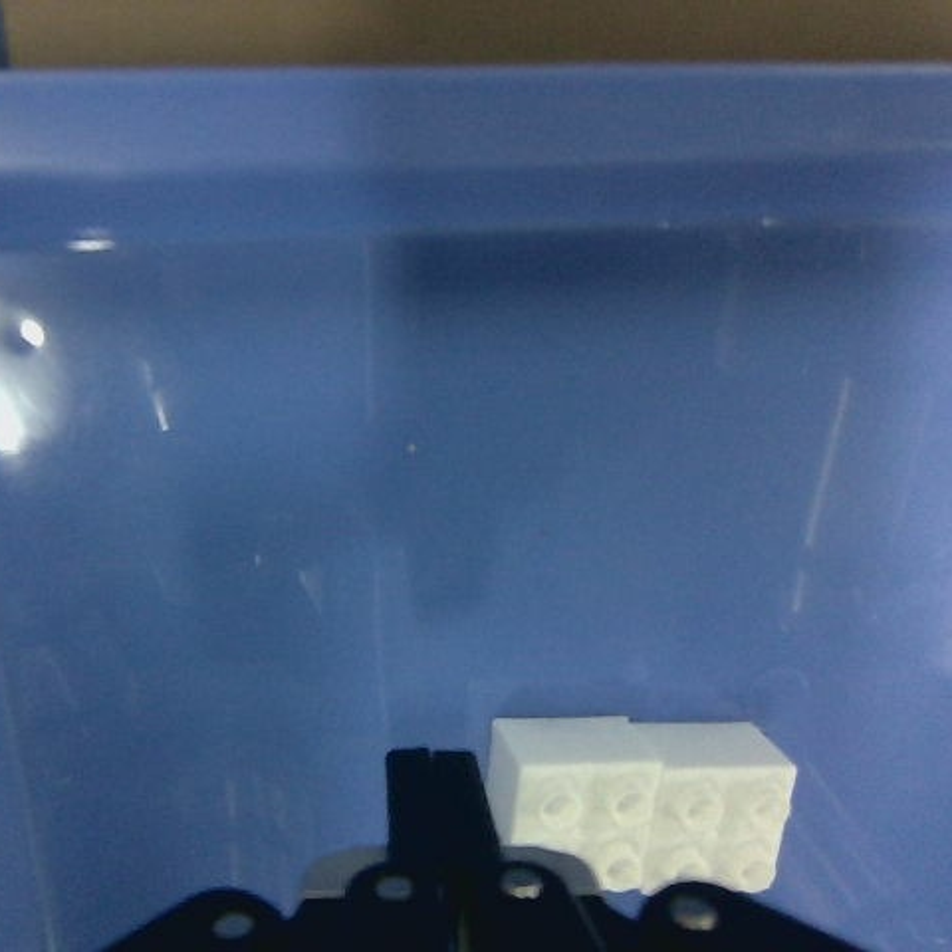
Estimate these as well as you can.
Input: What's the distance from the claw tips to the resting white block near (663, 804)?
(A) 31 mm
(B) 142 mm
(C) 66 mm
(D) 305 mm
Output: (C) 66 mm
